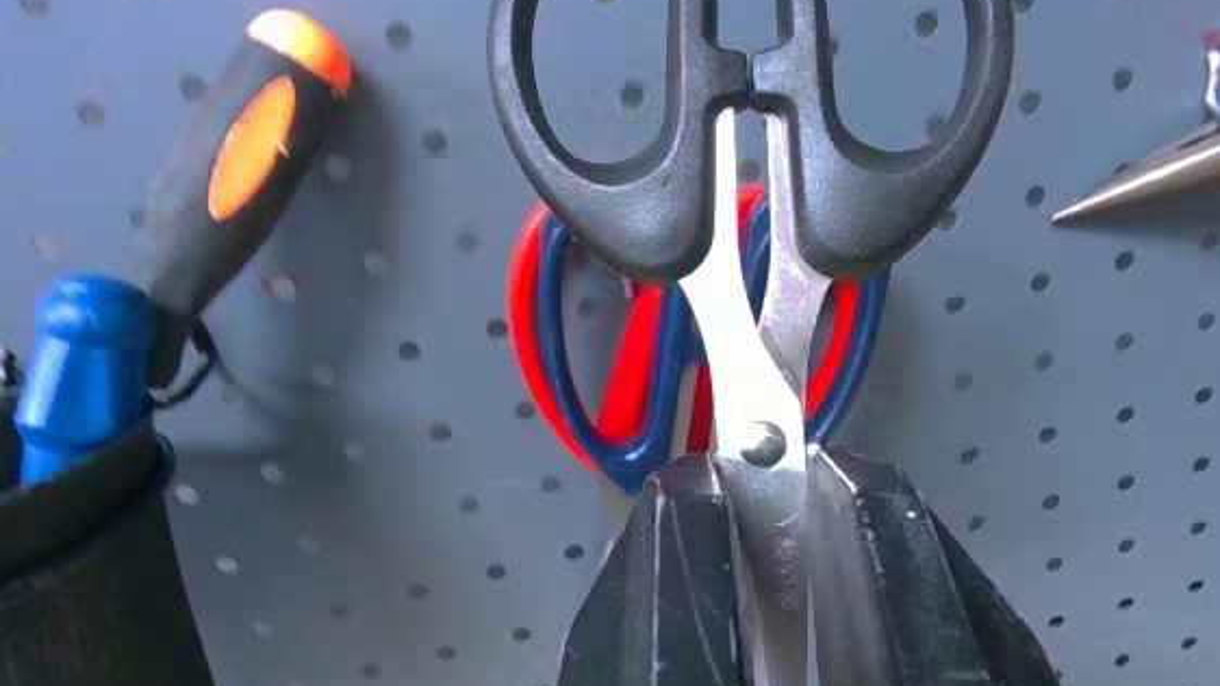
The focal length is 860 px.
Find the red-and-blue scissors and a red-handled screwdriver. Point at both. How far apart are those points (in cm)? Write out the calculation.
Red-and-blue scissors: pixel (624, 446), depth ~ 22.0 cm
Red-handled screwdriver: pixel (233, 172), depth ~ 17.7 cm
Difference across the image ~ 9.8 cm
Depth difference = 22.0 - 17.7 = 4.3 cm
Distance = sqrt(difference across the image**2 + depth difference**2) = sqrt(9.8**2 + 4.3**2) = 10.7 cm
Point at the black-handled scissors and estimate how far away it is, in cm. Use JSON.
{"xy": [856, 205], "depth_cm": 9.8}
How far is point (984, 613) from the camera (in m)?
0.07
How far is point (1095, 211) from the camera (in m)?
0.22
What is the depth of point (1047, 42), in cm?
20.3
